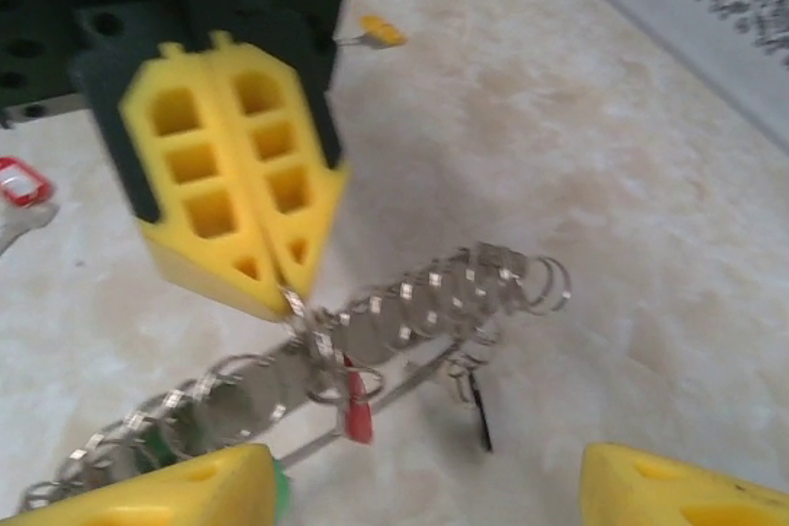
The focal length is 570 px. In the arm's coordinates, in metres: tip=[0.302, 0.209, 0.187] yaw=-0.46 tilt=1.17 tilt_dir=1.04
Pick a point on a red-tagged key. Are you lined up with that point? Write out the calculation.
Red-tagged key: pixel (13, 178)
Going straight down, the gripper lands: below the image
Error right in the image: about -0.221 m
Error up in the image: about 0.222 m
Image right, in the arm's axes = (cos(yaw), sin(yaw)) = (cos(-0.46), sin(-0.46)) = (0.896, -0.444)
Image up, in the arm's axes = (-sin(yaw), cos(yaw)) = (0.444, 0.896)
Move = error right * image right + error up * image up = -0.221 * (0.896, -0.444) + 0.222 * (0.444, 0.896) = (-0.099, 0.297) m
Target = tip + move = (0.302, 0.209) + (-0.099, 0.297) = (0.203, 0.506) m
Length of the move = sqrt((-0.099)^2 + 0.297^2) = 0.313 m
Lined up (within 0.02 m)? 0.313 >= 0.02, so no
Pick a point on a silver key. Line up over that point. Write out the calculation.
Silver key: pixel (29, 218)
Going straight down, the gripper lands: below the image
Error right in the image: about -0.200 m
Error up in the image: about 0.194 m
Image right, in the arm's axes = (cos(yaw), sin(yaw)) = (cos(-0.46), sin(-0.46)) = (0.896, -0.444)
Image up, in the arm's axes = (-sin(yaw), cos(yaw)) = (0.444, 0.896)
Move = error right * image right + error up * image up = -0.200 * (0.896, -0.444) + 0.194 * (0.444, 0.896) = (-0.093, 0.263) m
Target = tip + move = (0.302, 0.209) + (-0.093, 0.263) = (0.209, 0.472) m
Length of the move = sqrt((-0.093)^2 + 0.263^2) = 0.279 m
Lined up before moving (within 0.02 m)? 0.279 >= 0.02, so no
